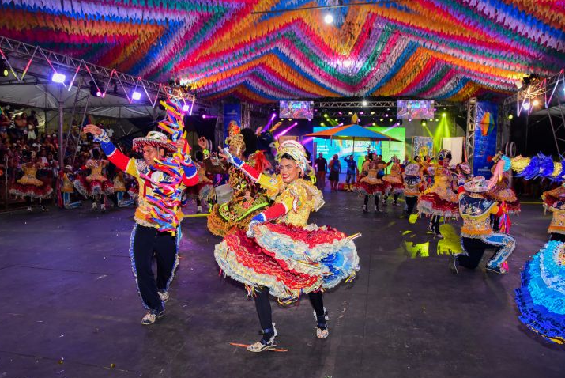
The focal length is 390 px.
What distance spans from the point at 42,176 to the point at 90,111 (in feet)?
23.0

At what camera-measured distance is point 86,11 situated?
7.72 meters

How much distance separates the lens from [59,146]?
38.9 feet

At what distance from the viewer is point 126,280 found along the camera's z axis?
512cm

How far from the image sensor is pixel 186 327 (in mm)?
3774

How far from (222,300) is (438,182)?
17.8 ft

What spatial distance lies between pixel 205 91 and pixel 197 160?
213 inches

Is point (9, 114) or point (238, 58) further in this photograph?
point (9, 114)

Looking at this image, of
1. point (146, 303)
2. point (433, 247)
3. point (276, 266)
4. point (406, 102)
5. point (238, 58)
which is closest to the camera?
point (276, 266)

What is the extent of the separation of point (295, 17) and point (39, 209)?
908 centimetres

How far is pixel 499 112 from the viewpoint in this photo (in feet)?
58.9

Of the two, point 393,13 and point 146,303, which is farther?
point 393,13

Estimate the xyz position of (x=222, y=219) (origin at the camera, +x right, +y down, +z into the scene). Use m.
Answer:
(-1.12, 0.57, 7.28)

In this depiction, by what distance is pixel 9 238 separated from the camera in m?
7.45

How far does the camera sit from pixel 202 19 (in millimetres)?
9307

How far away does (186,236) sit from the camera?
784cm

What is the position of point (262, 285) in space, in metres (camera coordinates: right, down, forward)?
(-0.16, 0.75, 3.07)

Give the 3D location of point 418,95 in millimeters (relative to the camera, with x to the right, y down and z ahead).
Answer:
(6841, -4719, 19554)

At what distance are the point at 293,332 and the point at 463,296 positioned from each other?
235 cm

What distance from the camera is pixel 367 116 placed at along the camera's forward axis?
894 inches

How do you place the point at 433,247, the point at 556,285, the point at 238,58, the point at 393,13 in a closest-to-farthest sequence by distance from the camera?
the point at 556,285
the point at 433,247
the point at 393,13
the point at 238,58

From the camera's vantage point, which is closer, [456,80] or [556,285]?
[556,285]

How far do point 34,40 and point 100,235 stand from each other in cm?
516
